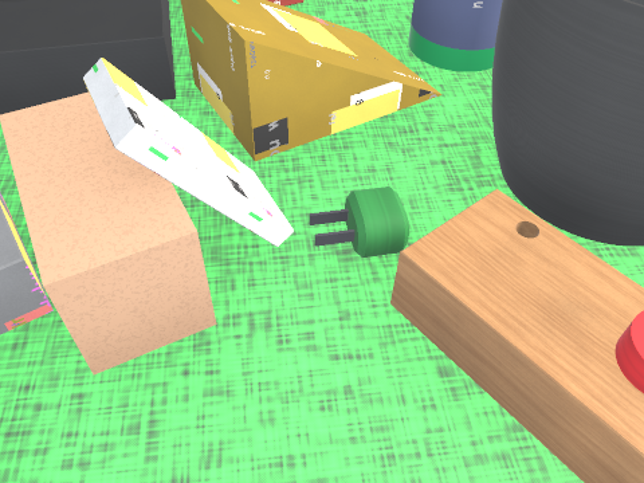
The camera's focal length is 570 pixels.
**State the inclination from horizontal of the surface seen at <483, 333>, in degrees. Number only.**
89

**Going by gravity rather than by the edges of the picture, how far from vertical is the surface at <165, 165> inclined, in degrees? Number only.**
0

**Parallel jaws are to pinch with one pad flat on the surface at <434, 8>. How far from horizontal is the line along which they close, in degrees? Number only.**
0

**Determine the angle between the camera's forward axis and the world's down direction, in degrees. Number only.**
42

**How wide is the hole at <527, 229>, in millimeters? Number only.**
9

